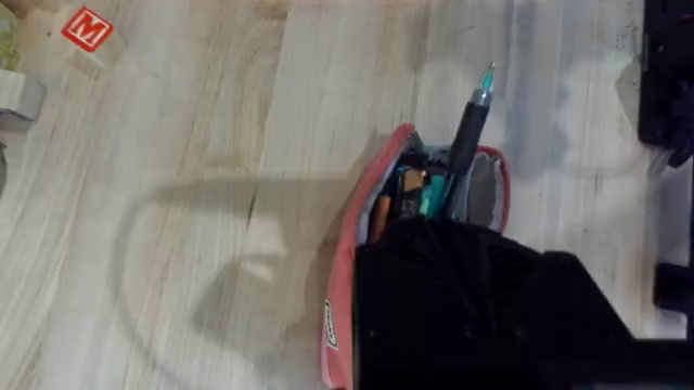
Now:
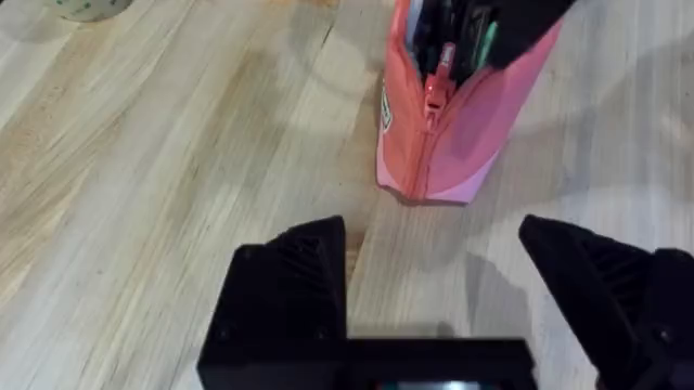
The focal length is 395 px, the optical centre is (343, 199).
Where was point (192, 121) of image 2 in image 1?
[121, 349]
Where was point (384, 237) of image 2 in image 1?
out of view
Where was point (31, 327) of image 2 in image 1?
out of view
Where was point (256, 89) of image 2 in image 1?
[184, 296]
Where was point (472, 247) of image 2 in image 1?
out of view
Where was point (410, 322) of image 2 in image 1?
out of view
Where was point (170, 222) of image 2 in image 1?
out of view
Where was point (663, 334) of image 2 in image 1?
on the gripper
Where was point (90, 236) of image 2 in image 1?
out of view
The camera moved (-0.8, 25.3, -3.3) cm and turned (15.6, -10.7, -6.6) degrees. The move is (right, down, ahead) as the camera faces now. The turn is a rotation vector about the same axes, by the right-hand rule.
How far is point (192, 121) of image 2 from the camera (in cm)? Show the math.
In image 1: (121, 349)
Lens distortion: small
Without the rotation = (121, 349) rotated by (-15.6, 10.7, 6.6) degrees = (165, 442)
Shift in y = 442 - 121 = 321 px
Pixels from centre = 442 - 199 = 243 px
Depth = (focal length · move down - pixels from centre · move ahead) / shift = (395 · 25.3 - 243 · (-3.3)) / 321 = (9993.5 - (-801.9)) / 321 = 10795.4 / 321 = 33.6 cm
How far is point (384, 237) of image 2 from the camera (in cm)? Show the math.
In image 1: out of view, so can't triangulate
Depth ≈ 30.1 cm
